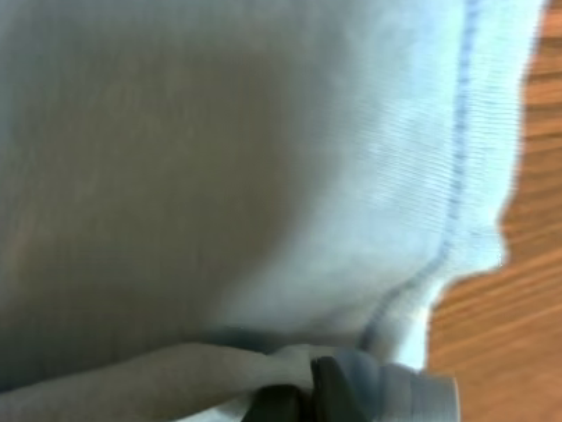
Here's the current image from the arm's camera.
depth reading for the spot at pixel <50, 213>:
3.9 inches
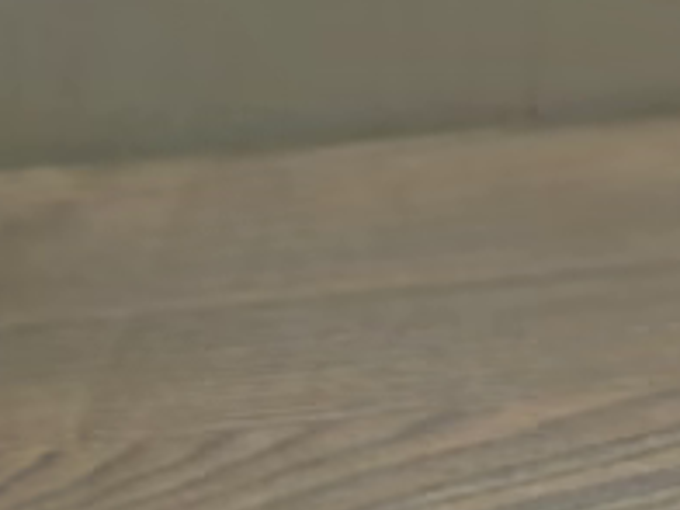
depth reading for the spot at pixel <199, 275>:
19.6 inches
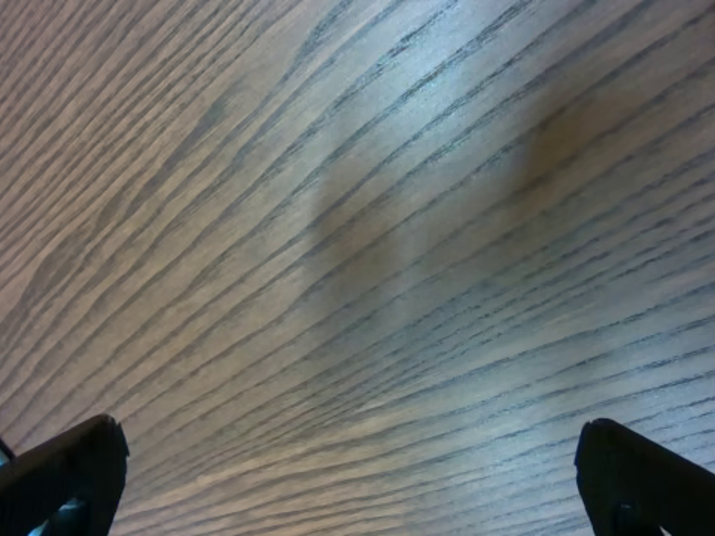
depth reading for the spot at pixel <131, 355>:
8.1 inches
